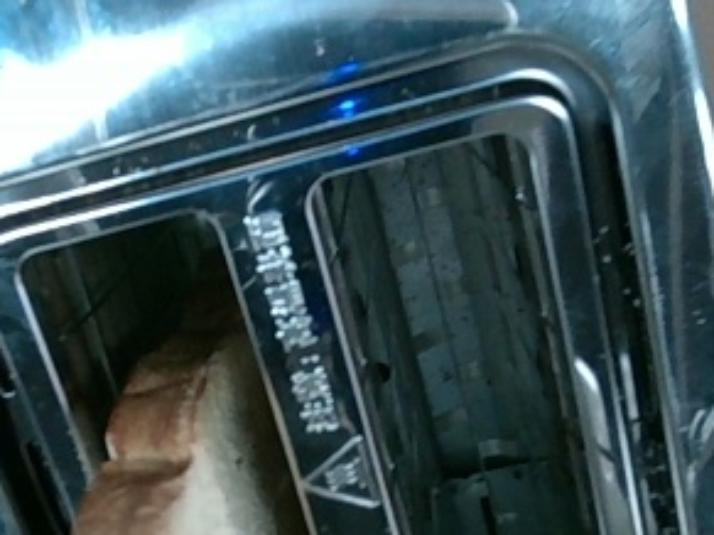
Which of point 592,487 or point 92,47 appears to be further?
point 592,487

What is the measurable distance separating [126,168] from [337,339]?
0.147 ft

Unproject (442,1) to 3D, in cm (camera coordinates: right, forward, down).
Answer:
(1.2, 14.4, -3.9)

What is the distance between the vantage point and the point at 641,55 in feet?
0.488

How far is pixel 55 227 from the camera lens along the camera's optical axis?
156 mm

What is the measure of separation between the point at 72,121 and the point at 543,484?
132mm

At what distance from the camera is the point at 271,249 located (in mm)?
156

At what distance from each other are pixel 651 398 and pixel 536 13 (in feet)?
0.222

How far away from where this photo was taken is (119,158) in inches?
5.94

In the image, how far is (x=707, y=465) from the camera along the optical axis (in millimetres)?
170

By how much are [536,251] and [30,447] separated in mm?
96

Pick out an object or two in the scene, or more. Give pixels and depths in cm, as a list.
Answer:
- toaster (320, 150): 15.0 cm

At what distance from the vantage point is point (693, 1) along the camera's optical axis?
32.5 cm

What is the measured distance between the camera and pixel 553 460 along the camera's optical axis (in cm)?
19.7

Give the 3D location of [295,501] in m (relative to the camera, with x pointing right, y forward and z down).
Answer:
(-0.012, 0.186, 0.047)

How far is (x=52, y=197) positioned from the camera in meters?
0.154

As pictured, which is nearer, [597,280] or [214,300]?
[597,280]

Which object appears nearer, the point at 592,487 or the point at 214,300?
the point at 592,487
